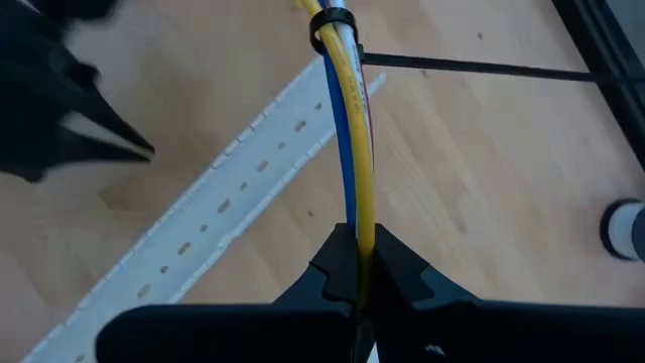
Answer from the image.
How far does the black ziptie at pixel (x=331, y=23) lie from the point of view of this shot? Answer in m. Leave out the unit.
0.08
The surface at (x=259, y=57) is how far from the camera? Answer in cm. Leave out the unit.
30
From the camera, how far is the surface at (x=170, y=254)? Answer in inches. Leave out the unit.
11
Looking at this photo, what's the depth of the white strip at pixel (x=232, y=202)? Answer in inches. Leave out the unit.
12
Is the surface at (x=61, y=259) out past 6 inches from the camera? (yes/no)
yes
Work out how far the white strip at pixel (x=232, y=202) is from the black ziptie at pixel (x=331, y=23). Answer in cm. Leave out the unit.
23
